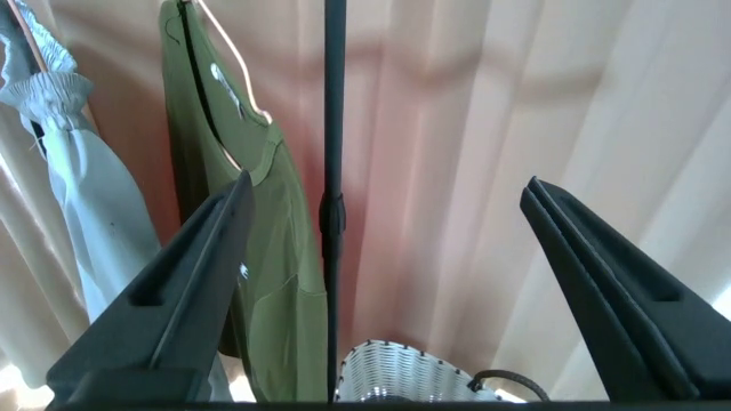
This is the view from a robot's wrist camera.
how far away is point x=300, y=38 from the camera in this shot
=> 0.518 m
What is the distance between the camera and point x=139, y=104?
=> 0.543 m
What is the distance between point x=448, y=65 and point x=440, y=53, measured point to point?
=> 0.025 m
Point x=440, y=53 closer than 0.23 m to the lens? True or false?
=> False
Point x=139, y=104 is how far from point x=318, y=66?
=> 0.270 m
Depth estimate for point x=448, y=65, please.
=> 0.563 m
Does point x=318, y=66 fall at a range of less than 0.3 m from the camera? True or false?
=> False
